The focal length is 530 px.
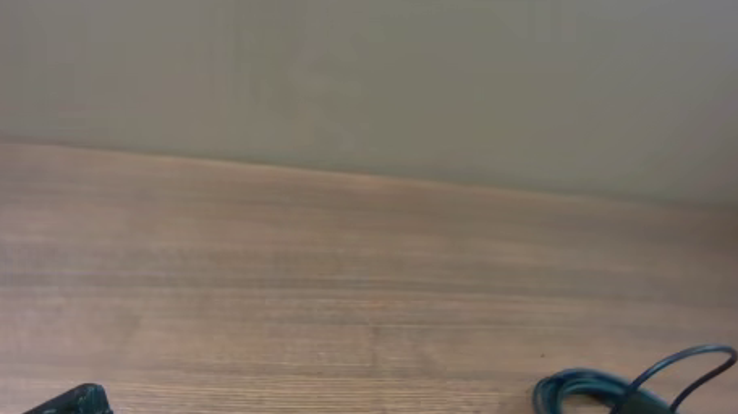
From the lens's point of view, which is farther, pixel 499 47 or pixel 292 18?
pixel 499 47

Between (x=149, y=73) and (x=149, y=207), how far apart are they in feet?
0.549

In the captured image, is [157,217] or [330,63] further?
[330,63]

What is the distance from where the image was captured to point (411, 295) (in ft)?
1.402

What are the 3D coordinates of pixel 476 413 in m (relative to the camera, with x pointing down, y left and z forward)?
(0.130, -0.068, 0.325)

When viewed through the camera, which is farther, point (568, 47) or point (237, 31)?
point (568, 47)

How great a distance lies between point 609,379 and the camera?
351 mm

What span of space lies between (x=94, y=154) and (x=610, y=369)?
54.3cm

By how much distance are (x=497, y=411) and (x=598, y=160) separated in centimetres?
45.0

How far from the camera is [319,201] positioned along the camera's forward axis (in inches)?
21.69

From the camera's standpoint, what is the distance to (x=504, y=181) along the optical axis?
67.6 cm

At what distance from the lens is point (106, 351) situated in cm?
32.4

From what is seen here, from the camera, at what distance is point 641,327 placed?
1.434 ft

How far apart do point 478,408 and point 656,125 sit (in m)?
0.500

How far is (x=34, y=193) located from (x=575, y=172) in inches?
23.98

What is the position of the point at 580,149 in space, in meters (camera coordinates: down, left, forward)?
(-0.072, -0.267, 0.666)

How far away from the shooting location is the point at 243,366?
0.330 m

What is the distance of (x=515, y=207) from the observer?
2.016ft

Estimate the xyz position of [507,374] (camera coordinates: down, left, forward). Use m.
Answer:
(0.117, -0.097, 0.361)

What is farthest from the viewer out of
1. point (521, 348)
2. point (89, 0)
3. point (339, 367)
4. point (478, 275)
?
point (89, 0)

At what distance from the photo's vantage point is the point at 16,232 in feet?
1.382

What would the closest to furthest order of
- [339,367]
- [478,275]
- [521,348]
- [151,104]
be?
[339,367] → [521,348] → [478,275] → [151,104]

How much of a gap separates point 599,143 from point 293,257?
434 millimetres
